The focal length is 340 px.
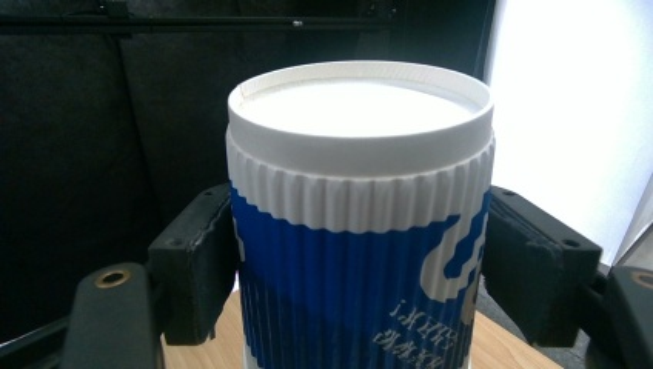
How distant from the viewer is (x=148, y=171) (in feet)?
3.622

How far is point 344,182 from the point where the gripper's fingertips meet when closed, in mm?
53

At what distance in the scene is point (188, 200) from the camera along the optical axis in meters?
1.213

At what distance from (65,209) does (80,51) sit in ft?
1.505

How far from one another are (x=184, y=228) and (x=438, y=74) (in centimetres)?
7.8

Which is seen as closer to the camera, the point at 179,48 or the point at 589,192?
the point at 179,48

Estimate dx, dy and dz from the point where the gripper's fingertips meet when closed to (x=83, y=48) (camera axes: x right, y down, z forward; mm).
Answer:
(-661, -379, 784)

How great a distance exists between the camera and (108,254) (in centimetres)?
111.2

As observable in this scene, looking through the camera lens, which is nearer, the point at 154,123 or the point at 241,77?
the point at 154,123

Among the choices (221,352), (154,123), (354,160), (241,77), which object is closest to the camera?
(354,160)

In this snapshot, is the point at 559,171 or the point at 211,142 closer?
the point at 211,142

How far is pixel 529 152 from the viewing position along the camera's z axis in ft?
5.080

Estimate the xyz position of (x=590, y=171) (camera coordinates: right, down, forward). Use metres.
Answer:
(1.109, -0.058, 1.384)

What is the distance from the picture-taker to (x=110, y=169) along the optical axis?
1027 mm

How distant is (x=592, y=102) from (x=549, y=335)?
5.292 ft

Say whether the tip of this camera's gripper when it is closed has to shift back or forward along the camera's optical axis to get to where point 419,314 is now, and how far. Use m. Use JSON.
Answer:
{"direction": "back", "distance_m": 0.041}

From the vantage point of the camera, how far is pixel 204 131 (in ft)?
3.789

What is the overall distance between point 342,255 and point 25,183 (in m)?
1.168

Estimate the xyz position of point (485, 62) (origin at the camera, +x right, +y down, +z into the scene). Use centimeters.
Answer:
(73.2, -56.1, 151.2)

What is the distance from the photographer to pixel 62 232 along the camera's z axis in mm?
1000

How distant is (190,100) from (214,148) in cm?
18.6

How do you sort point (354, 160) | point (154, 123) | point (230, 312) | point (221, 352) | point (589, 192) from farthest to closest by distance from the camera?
point (589, 192)
point (154, 123)
point (230, 312)
point (221, 352)
point (354, 160)

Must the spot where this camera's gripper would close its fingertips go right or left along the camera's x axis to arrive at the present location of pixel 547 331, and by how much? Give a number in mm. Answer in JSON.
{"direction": "right", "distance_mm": 41}

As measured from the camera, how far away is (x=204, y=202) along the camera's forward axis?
88mm

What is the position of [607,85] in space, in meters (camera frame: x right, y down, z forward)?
(1.057, -0.375, 1.241)

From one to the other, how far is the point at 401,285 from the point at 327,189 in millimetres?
26

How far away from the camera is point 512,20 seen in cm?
137.8
